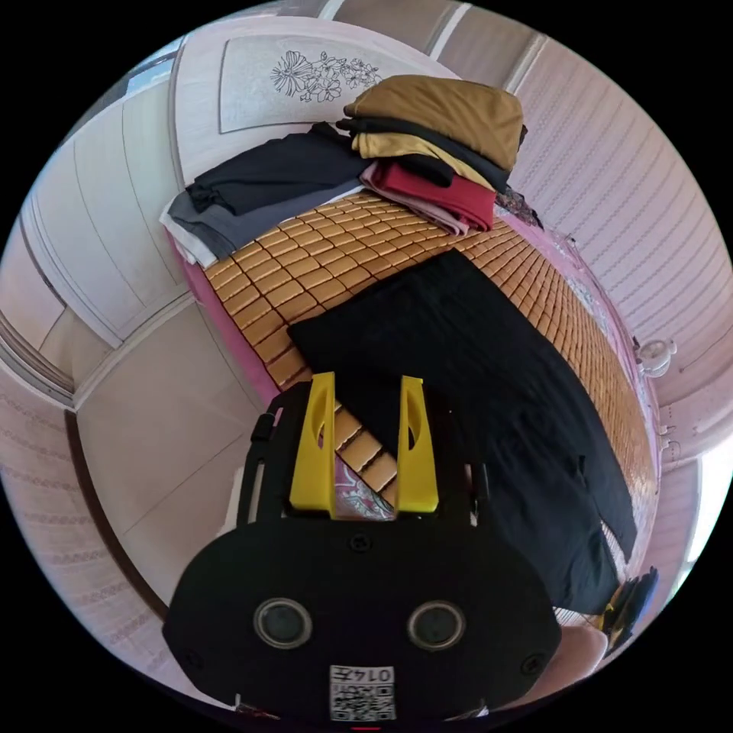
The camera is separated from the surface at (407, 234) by 15.0 inches.
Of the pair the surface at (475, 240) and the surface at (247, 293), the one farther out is the surface at (475, 240).
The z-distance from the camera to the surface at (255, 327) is 9.1 inches.
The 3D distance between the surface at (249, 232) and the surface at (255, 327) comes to 6.6 inches.
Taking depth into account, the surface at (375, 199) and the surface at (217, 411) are 35.6 inches apart.
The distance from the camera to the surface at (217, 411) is 28.9 inches.
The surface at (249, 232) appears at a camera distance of 10.0 inches.
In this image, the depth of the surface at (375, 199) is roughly 16.7 inches.
